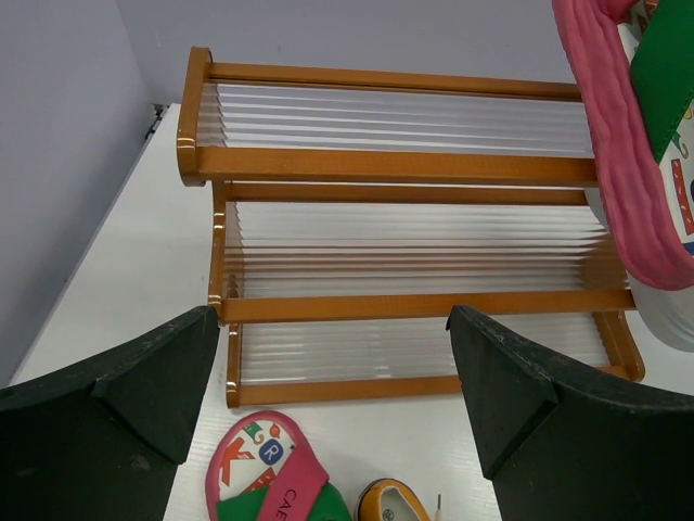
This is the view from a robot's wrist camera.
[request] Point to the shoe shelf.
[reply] 401,165
